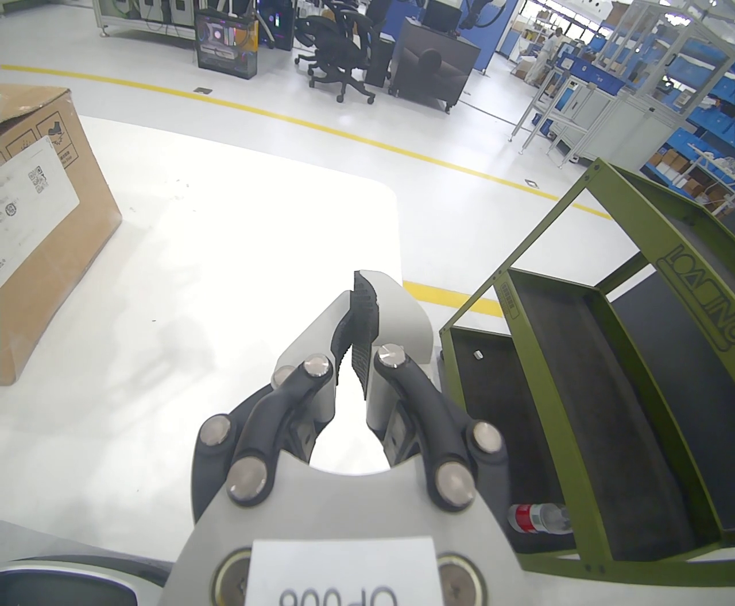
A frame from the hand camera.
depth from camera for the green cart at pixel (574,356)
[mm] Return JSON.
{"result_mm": 668}

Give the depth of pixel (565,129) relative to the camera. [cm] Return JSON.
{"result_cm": 312.1}

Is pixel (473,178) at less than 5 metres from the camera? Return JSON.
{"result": true}

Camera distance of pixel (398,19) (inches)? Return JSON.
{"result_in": 117.1}

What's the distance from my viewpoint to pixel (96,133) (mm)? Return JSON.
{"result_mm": 463}

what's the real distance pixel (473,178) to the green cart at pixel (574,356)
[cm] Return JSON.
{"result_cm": 190.7}

